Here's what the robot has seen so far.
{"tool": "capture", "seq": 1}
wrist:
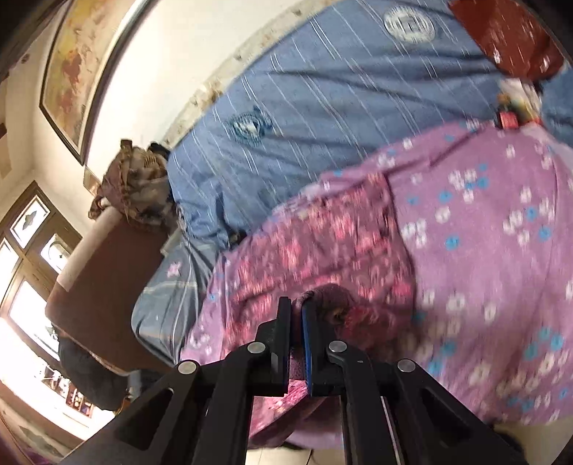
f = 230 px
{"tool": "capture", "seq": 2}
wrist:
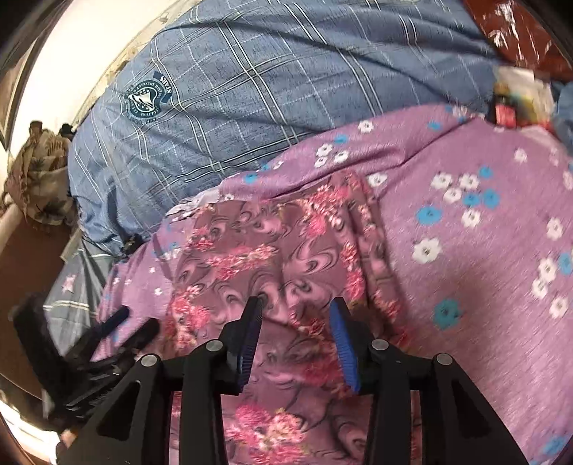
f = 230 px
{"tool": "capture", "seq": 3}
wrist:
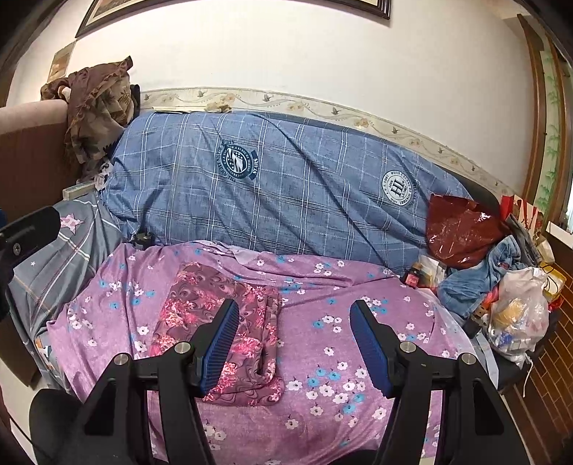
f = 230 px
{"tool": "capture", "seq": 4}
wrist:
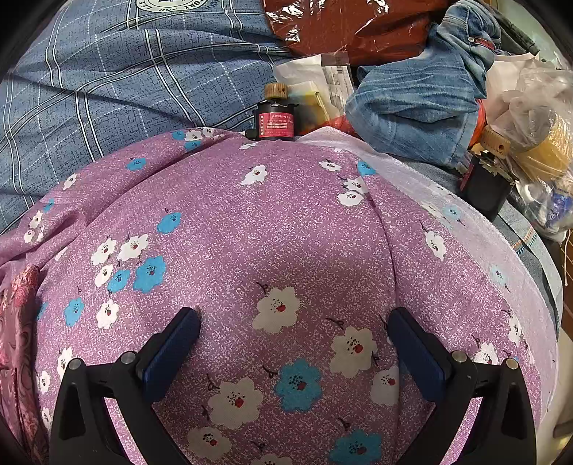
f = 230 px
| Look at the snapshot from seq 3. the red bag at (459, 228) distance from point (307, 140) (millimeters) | 594 |
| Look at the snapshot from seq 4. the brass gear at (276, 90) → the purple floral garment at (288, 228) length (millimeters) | 232 |
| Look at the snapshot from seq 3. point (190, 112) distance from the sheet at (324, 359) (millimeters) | 849 |
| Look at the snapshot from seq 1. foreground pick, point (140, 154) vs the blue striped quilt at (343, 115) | blue striped quilt at (343, 115) |
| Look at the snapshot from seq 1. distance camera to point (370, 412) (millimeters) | 43 |
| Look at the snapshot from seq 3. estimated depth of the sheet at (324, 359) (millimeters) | 363 |
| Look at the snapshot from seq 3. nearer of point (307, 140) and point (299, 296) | point (299, 296) |
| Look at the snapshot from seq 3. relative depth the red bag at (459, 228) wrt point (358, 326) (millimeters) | 498 |
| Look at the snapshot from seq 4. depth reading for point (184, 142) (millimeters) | 237 |
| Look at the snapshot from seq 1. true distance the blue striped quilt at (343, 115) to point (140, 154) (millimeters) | 916 |
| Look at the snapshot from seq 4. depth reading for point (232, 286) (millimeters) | 115 |
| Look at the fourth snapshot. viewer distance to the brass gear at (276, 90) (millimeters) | 268 |
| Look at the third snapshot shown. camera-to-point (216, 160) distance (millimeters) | 645 |
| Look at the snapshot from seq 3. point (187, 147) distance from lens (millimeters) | 638 |
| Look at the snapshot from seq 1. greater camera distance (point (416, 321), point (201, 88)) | point (201, 88) |
